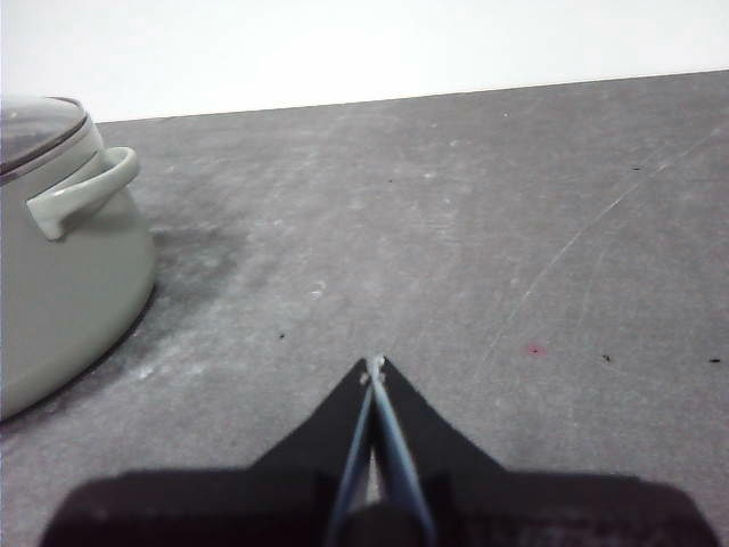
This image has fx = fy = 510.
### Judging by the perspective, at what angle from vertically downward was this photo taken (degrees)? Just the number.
56

